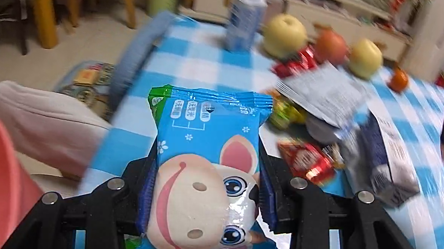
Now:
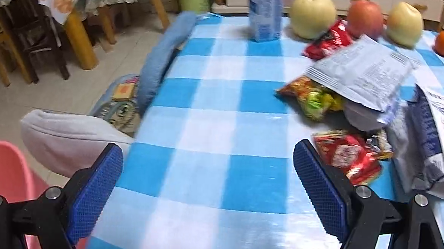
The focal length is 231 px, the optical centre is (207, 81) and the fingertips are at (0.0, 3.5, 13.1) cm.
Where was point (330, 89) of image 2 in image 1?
[297, 104]
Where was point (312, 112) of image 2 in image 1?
[279, 122]
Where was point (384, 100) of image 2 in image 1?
[341, 118]
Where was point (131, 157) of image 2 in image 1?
[110, 142]
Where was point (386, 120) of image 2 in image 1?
[341, 136]
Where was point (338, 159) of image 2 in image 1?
[300, 163]
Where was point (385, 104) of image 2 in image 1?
[342, 122]
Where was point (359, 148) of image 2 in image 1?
[318, 155]
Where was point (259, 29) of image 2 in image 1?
[234, 40]
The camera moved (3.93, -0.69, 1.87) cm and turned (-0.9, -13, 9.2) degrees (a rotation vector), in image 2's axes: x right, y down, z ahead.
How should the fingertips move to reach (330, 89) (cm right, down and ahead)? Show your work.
In image 1: (297, 104)
Lens distortion: too large to triangulate
Estimated depth ≈ 20.9 cm
Right of the camera ≈ 12.4 cm
Down from the camera ≈ 0.8 cm
From the fingertips = (right, down, depth) − fingertips = (12.4, 0.8, 20.9) − (0.0, 3.5, 13.1) = (12.4, -2.7, 7.8) cm
Would the fingertips close on that exact spot? no
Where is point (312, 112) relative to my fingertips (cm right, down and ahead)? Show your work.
In image 1: (279, 122)
Lens distortion: too large to triangulate
Estimated depth ≈ 21.7 cm
Right of the camera ≈ 10.7 cm
Down from the camera ≈ 3.2 cm
From the fingertips = (right, down, depth) − fingertips = (10.7, 3.2, 21.7) − (0.0, 3.5, 13.1) = (10.7, -0.3, 8.6) cm
Would the fingertips close on that exact spot? no
